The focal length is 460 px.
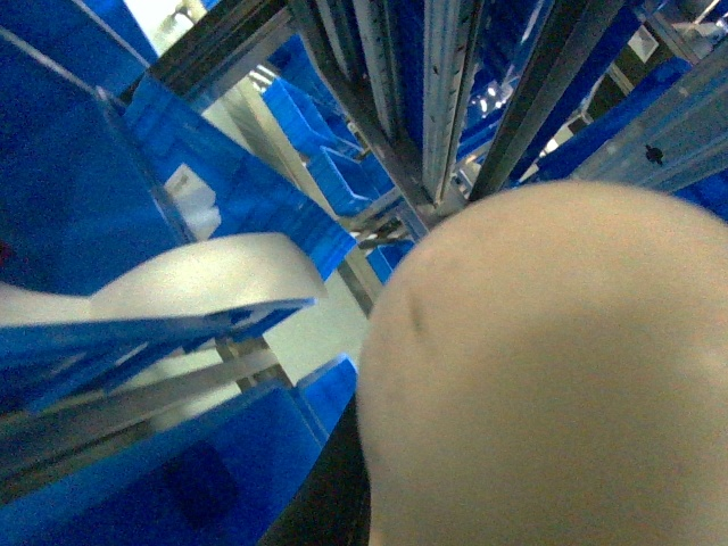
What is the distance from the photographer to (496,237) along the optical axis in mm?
77

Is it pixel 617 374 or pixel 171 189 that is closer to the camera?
pixel 617 374

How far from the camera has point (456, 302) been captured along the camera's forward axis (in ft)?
0.245

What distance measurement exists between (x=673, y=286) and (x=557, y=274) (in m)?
0.016

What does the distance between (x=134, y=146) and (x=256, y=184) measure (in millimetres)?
160

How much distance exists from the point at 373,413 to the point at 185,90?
34.58 inches

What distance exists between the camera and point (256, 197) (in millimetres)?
665

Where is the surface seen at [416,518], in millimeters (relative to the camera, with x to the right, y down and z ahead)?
(7, 37, 72)

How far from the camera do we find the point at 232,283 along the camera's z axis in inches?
21.60

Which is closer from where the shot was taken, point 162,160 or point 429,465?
point 429,465

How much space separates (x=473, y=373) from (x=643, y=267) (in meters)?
0.030

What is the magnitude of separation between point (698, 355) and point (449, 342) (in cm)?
3.4

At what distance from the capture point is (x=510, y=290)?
0.071 meters

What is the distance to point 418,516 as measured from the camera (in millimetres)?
71

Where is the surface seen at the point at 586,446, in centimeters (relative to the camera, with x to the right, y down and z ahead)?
(2.9, 2.2, 6.3)

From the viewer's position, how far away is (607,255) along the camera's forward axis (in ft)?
0.229

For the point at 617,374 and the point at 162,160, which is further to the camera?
the point at 162,160

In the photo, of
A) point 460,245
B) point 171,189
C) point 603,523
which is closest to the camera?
point 603,523

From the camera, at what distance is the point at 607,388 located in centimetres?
6.3

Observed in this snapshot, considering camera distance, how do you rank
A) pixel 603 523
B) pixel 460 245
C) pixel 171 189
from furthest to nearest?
pixel 171 189 → pixel 460 245 → pixel 603 523

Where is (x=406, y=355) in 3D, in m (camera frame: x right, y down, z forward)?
(0.005, 0.012, 0.077)

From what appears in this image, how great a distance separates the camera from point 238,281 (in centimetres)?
55.7
